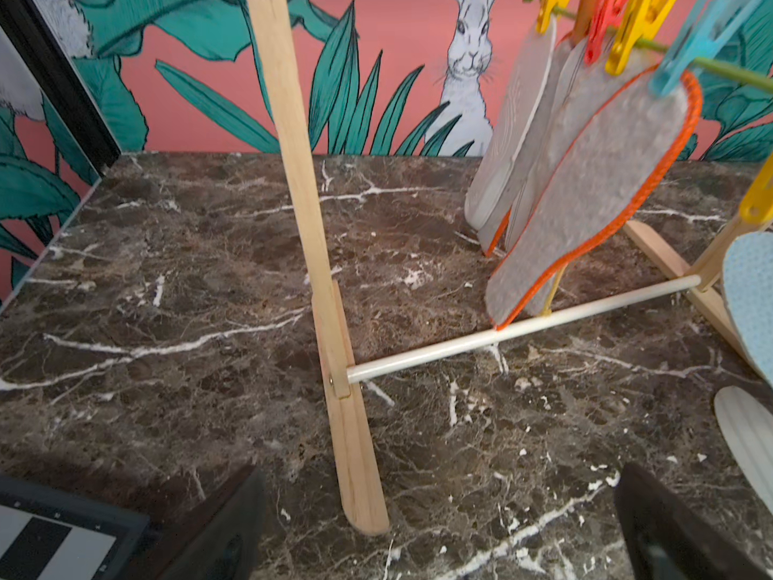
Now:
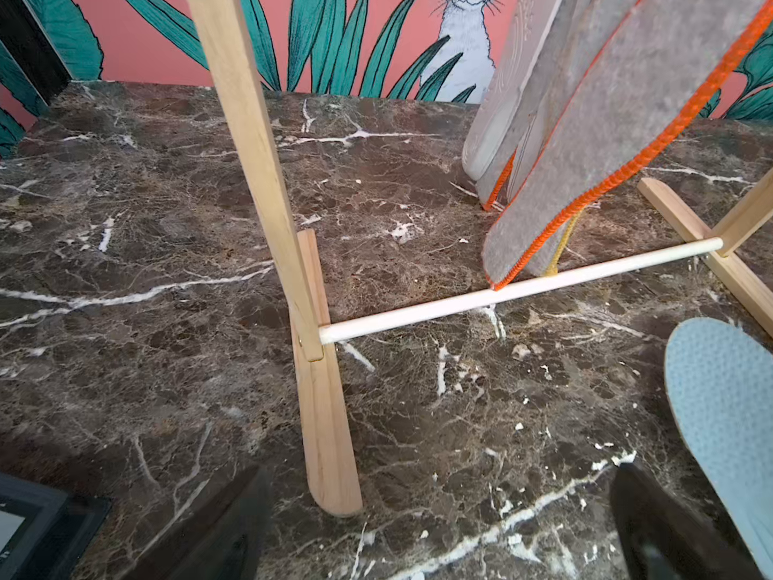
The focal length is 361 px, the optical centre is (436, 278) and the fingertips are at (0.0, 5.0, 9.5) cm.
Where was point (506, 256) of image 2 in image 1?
[506, 302]
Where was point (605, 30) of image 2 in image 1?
[575, 127]
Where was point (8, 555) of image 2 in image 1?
[106, 569]
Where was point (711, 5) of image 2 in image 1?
[646, 127]
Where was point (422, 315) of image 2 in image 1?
[435, 355]
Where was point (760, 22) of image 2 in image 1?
[676, 146]
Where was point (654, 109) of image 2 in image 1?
[613, 196]
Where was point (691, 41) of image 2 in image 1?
[635, 150]
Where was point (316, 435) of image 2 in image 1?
[347, 464]
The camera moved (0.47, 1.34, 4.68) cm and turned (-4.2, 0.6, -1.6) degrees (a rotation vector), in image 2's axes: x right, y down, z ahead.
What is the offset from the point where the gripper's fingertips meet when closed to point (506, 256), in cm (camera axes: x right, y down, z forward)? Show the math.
In image 1: (506, 302)
Lens distortion: small, but non-square pixels can throw off triangulation
Estimated depth ≈ 28.7 cm
Right of the camera ≈ 5.6 cm
Down from the camera ≈ -1.6 cm
From the fingertips = (right, down, depth) − fingertips = (5.6, -1.6, 28.7) − (0.0, 5.0, 9.5) = (5.6, -6.6, 19.2) cm
Would the fingertips close on that exact spot? no
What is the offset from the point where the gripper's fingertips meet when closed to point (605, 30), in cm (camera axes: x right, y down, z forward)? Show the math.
In image 1: (575, 127)
Lens distortion: small
With the camera's turn undone = (575, 127) rotated by (4.2, -0.6, 1.6) degrees = (580, 100)
Parallax in y = 100 − 30 = 70 px
Pixels from centre = 100 − 278 = -178 px
Depth = (focal length × move down − pixels from centre × move ahead) ÷ parallax = (361 × 1.34 − (-178) × 4.68) ÷ 70 = (483.74 − (-833.04)) ÷ 70 = 1316.78 ÷ 70 = 18.8 cm
Right of the camera ≈ 8.9 cm
Down from the camera ≈ -12.1 cm
From the fingertips = (right, down, depth) − fingertips = (8.9, -12.1, 18.8) − (0.0, 5.0, 9.5) = (8.9, -17.1, 9.3) cm
Would the fingertips close on that exact spot? no
